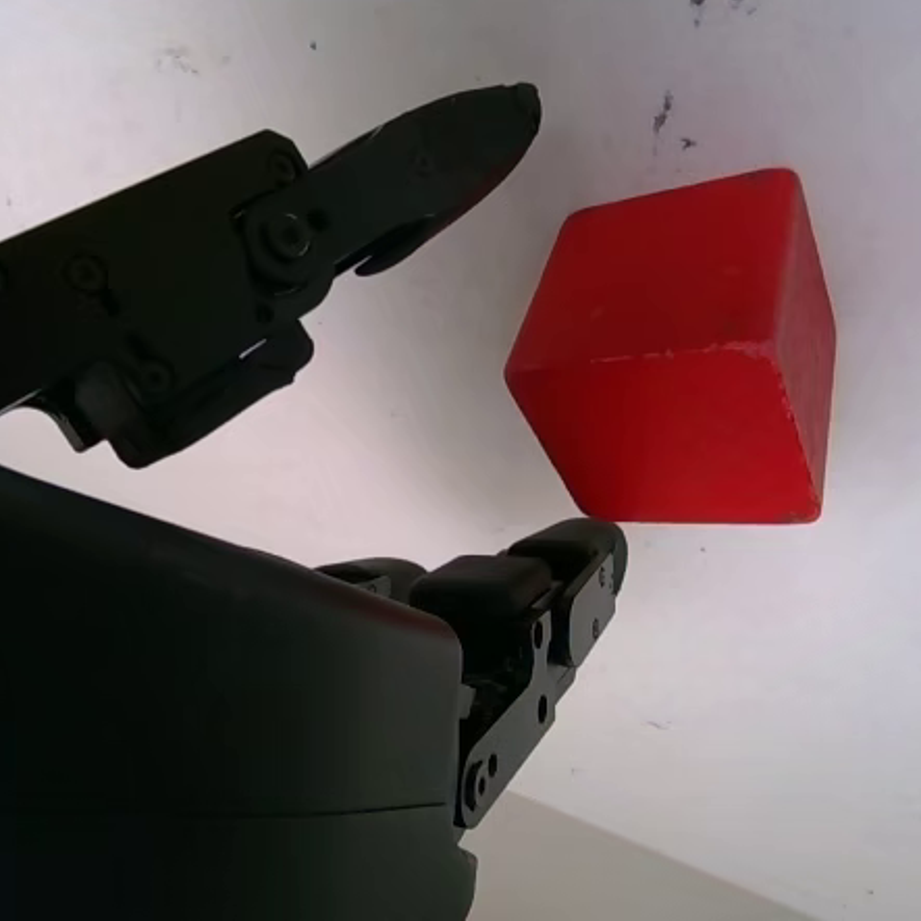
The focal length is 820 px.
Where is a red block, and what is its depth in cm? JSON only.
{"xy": [691, 354], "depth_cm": 13.8}
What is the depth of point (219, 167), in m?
0.088
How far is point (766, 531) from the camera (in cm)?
24.0
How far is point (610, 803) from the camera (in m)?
0.454
